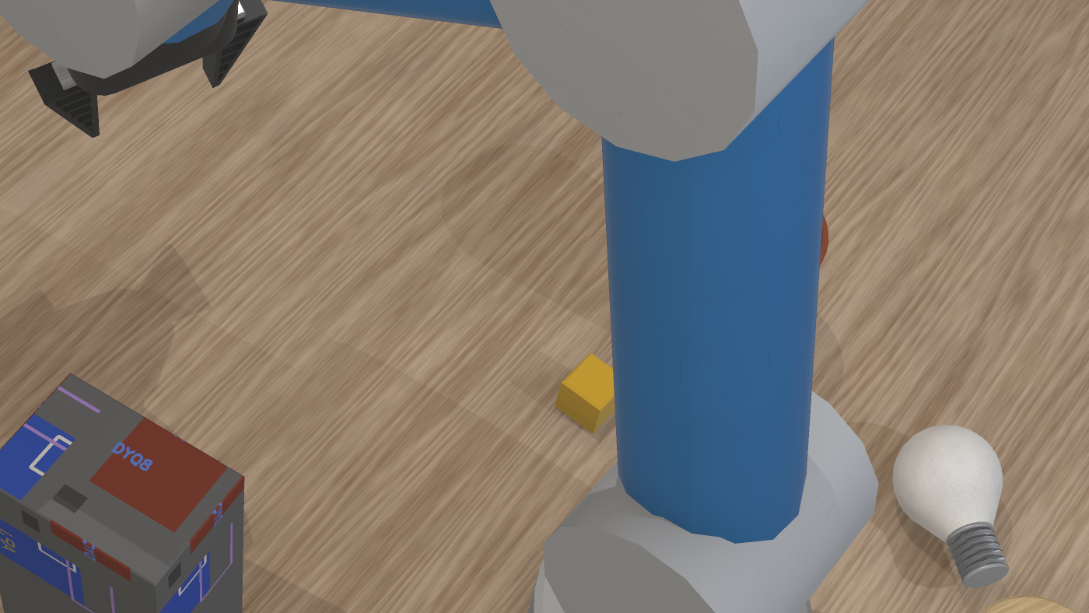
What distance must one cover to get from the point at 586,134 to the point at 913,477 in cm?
30.6

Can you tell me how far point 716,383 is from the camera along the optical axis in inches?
29.51

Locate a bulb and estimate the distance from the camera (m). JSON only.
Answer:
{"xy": [954, 497], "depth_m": 1.000}

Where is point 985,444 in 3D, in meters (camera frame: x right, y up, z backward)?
(0.235, -0.074, -1.017)

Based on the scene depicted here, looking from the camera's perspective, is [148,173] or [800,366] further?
[148,173]

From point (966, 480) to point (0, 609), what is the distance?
49.7cm

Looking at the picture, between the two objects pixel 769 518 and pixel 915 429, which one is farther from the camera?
pixel 915 429

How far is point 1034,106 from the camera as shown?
1240mm

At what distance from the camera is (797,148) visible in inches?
26.55

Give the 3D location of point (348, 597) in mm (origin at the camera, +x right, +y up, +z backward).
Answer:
(-100, -148, -972)

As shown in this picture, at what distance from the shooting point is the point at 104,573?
0.797 m

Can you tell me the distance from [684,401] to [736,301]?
62mm

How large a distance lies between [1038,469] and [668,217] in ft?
1.531

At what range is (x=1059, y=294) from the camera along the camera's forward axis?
45.33 inches

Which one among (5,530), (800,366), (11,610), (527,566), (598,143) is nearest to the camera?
(800,366)

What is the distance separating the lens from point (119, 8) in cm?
68.1

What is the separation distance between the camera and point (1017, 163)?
1.208 metres

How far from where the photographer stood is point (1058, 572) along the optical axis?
103.8 cm
